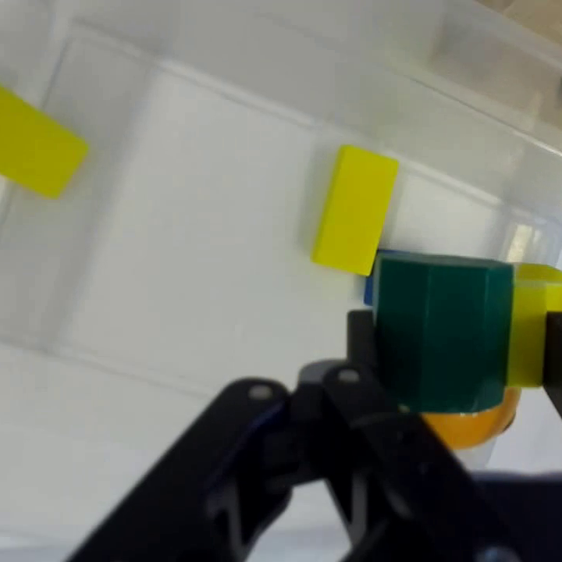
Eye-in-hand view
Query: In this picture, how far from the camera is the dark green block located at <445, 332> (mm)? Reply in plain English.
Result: Along the camera's viewing axis, the dark green block located at <445, 332> is 149 mm out.
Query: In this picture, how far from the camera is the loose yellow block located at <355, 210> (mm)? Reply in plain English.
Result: Along the camera's viewing axis, the loose yellow block located at <355, 210> is 282 mm out.
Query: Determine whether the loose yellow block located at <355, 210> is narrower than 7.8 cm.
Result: Yes.
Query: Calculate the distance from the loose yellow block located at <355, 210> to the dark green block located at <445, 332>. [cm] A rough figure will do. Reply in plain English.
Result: Taking depth into account, the loose yellow block located at <355, 210> and the dark green block located at <445, 332> are 14 cm apart.
